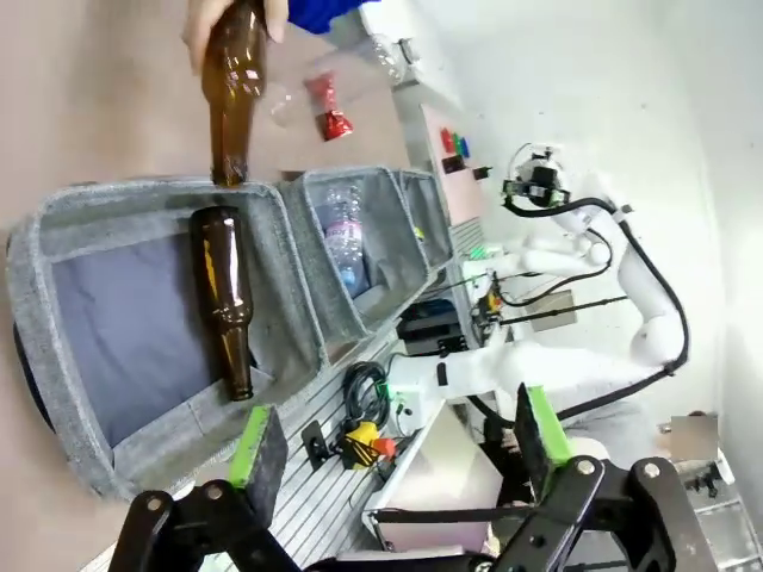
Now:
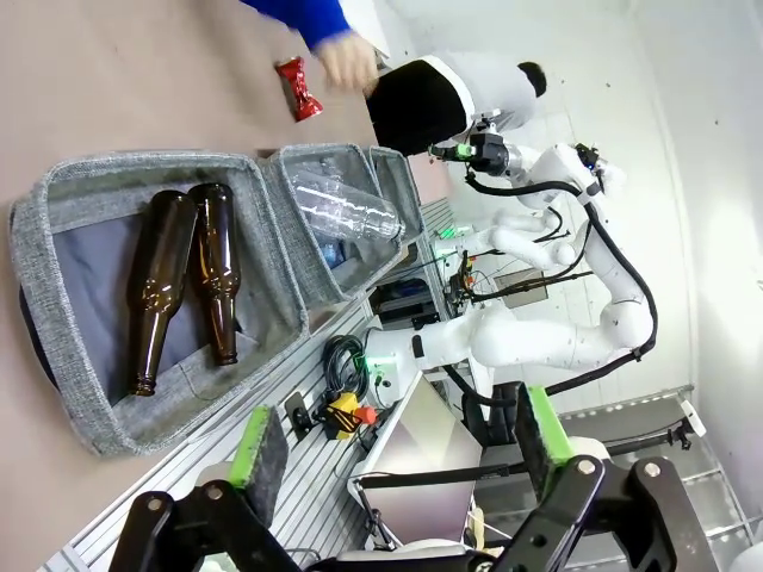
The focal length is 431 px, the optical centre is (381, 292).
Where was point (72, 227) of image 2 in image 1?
[74, 255]
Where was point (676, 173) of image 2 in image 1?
[708, 198]
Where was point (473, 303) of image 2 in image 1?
[501, 325]
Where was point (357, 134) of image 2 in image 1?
[388, 155]
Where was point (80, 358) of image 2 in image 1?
[74, 402]
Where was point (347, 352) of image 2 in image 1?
[369, 378]
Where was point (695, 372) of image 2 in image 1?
[719, 398]
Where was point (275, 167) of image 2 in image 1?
[299, 193]
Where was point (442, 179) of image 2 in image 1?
[474, 197]
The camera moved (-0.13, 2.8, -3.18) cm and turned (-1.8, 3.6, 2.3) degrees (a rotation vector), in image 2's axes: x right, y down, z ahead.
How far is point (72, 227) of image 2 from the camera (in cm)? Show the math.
In image 1: (74, 255)
Lens distortion: too large to triangulate
Depth by eye ≈ 30.4 cm
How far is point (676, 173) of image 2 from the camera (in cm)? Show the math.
In image 1: (708, 198)
Lens distortion: too large to triangulate
Depth by eye ≈ 279.1 cm
